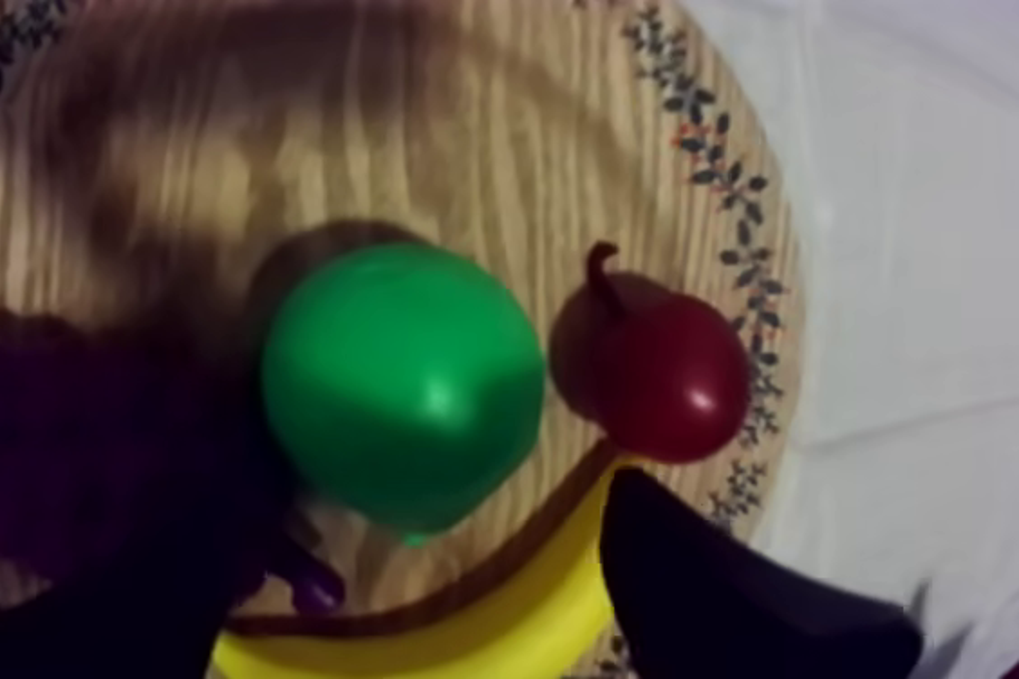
To grasp the pear, the gripper must open about 66mm.
The pear appears at a camera distance of 147mm.
